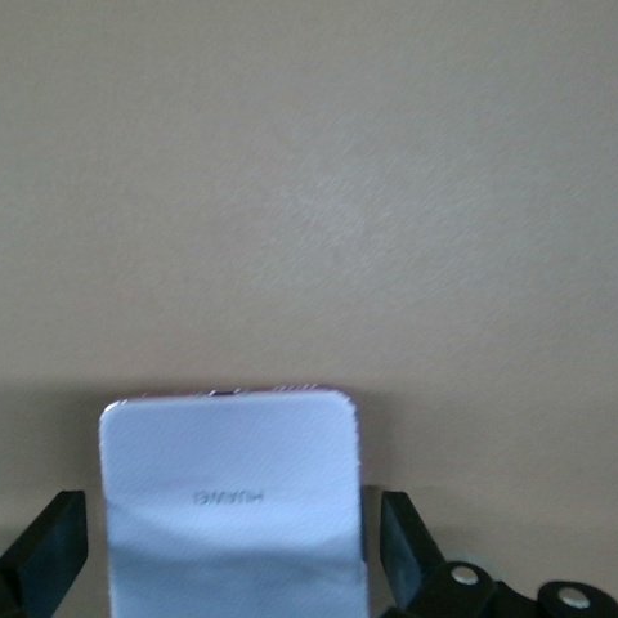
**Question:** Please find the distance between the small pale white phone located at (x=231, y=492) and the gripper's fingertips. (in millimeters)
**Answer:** ~28 mm

